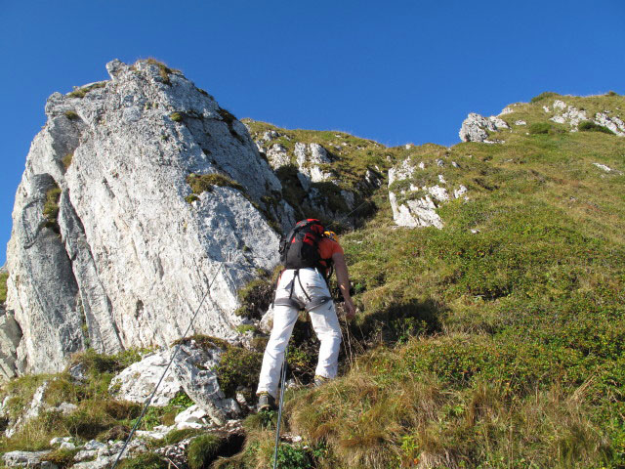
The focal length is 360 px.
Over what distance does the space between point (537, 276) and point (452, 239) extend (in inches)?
118

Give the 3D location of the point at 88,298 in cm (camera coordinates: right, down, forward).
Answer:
(-1005, 287, 1633)

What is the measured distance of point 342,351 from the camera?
7.54m

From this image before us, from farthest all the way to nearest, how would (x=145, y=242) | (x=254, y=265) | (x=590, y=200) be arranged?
(x=590, y=200)
(x=145, y=242)
(x=254, y=265)

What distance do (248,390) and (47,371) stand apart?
47.2ft

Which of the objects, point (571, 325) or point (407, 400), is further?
point (571, 325)

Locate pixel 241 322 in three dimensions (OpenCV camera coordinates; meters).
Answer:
(-1.93, 2.41, 9.91)

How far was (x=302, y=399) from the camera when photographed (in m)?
5.88

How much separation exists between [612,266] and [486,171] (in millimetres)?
11423

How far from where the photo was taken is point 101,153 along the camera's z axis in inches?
691

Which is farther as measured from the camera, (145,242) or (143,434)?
(145,242)

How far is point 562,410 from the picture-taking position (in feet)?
15.4

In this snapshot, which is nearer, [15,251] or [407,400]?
[407,400]

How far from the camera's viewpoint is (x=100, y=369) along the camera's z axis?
33.4ft

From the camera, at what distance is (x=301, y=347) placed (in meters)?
7.81

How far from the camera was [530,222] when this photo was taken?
1362cm

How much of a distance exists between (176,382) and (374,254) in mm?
8079

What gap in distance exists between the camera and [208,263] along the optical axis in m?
11.8

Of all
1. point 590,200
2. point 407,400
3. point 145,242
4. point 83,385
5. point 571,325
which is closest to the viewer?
point 407,400

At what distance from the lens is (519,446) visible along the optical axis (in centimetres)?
427

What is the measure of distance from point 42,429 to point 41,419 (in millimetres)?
469

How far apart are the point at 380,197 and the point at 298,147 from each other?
9.74 meters

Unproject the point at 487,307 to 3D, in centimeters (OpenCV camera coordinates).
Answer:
(416, 173, 864)
